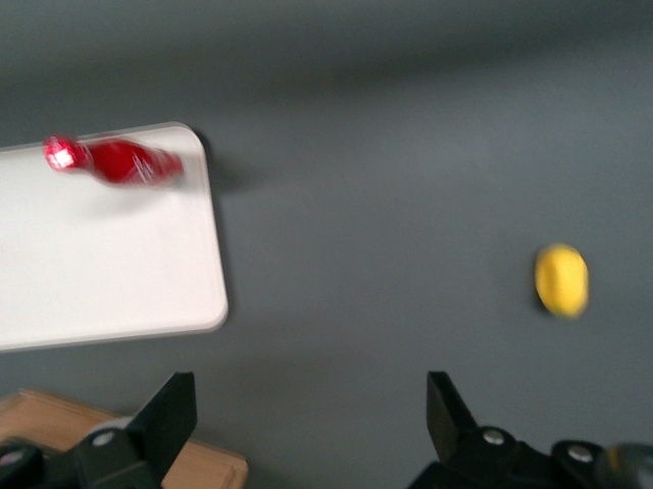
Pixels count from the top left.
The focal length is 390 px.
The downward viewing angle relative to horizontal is 84 deg.
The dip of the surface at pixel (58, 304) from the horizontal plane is 0 deg.
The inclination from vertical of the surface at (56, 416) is 5 deg.
